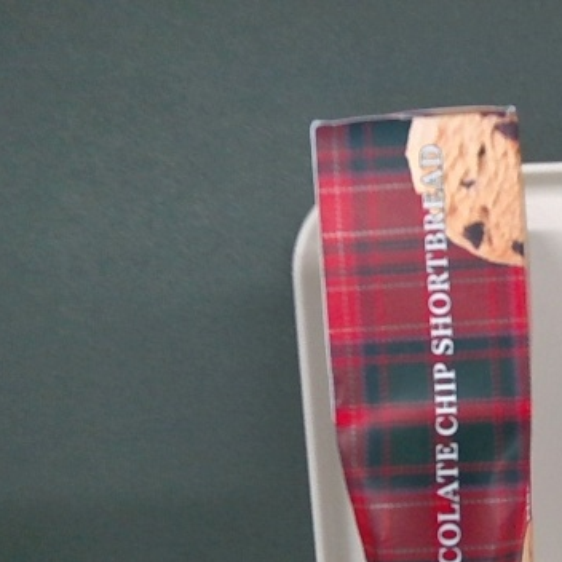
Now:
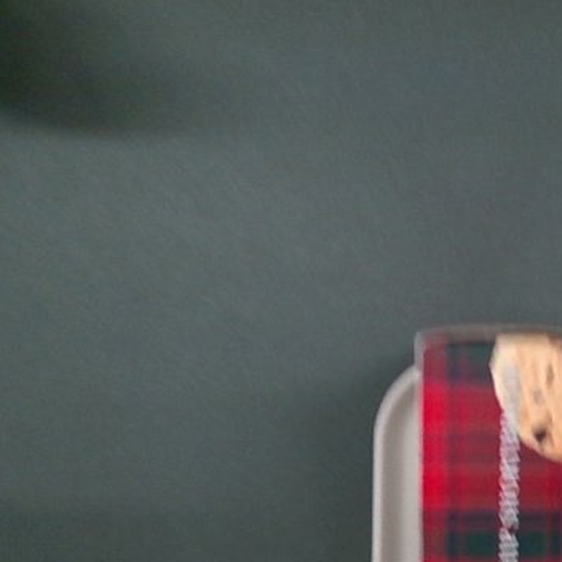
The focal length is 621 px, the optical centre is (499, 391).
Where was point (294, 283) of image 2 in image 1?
[203, 140]
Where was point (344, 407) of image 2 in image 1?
[267, 270]
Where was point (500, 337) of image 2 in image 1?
moved
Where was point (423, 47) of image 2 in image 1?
out of view
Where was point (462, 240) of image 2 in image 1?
[377, 82]
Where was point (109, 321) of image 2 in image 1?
[12, 192]
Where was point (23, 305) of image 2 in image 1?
out of view
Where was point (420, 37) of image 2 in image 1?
out of view
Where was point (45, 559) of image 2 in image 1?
out of view
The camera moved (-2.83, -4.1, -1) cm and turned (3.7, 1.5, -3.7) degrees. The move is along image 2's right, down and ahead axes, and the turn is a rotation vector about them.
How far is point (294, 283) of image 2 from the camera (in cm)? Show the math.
Same point in image 1: (203, 140)
Lens distortion: small
Without the rotation = (203, 140) rotated by (-3.7, -1.5, 3.7) degrees = (206, 164)
Disparity in y = 164 − 283 = -119 px
Pixels from centre = 164 − 391 = -227 px
Depth = (focal length × move down − pixels from centre × move ahead) ÷ disparity = (621 × (-4.1) − (-227) × (-1)) ÷ (-119) = (-2546.1 − 227) ÷ (-119) = -2773.1 ÷ (-119) = 23.3 cm
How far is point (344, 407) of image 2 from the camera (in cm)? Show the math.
Same point in image 1: (267, 270)
Lens distortion: small
Without the rotation = (267, 270) rotated by (-3.7, -1.5, 3.7) degrees = (258, 295)
Disparity in y = 295 − 407 = -112 px
Pixels from centre = 295 − 391 = -96 px
Depth = (focal length × move down − pixels from centre × move ahead) ÷ disparity = (621 × (-4.1) − (-96) × (-1)) ÷ (-112) = (-2546.1 − 96) ÷ (-112) = -2642.1 ÷ (-112) = 23.6 cm
